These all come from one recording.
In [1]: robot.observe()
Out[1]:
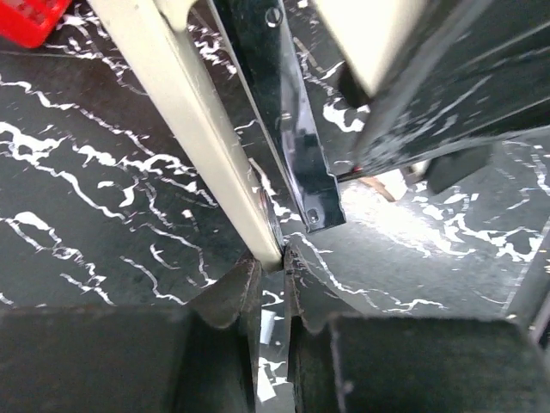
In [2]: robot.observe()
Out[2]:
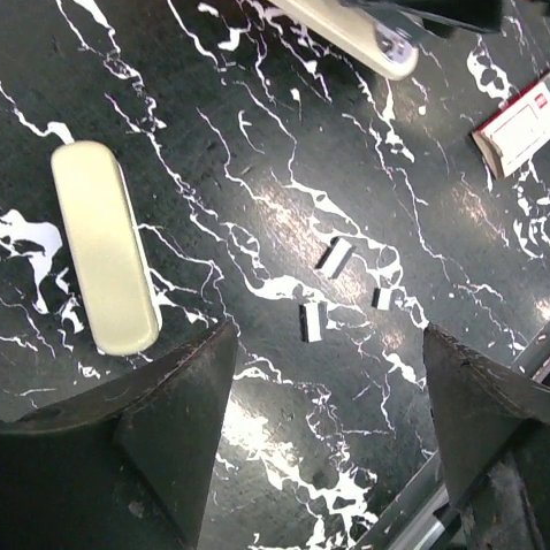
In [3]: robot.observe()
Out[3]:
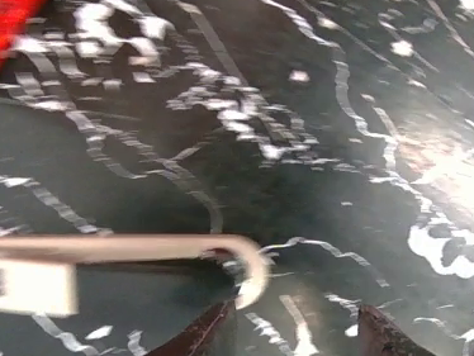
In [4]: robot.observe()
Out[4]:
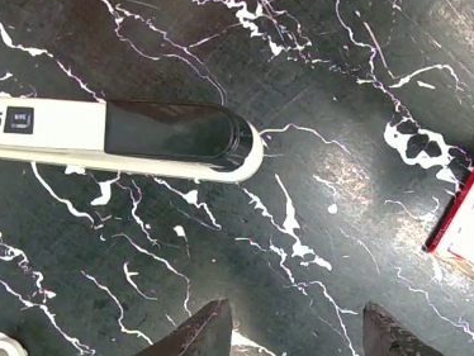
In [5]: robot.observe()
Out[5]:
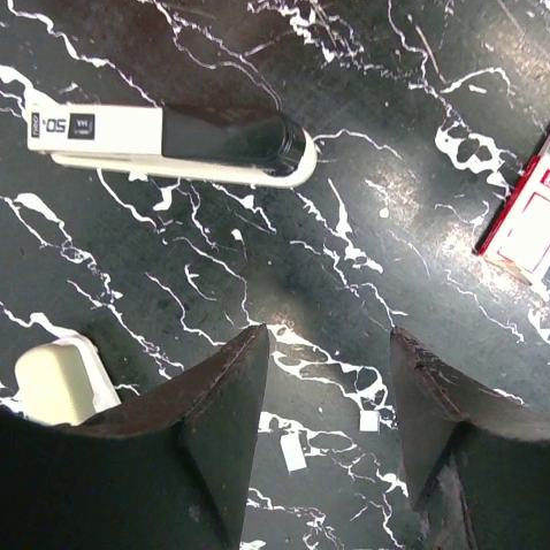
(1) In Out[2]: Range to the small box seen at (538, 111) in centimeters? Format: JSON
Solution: {"result_cm": 33}
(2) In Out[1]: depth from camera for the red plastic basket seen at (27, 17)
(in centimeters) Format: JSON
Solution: {"result_cm": 23}
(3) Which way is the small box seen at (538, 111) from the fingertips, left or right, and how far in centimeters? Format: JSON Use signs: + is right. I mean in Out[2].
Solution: {"right_cm": 15}
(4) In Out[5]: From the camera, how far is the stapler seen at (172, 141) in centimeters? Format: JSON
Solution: {"result_cm": 21}
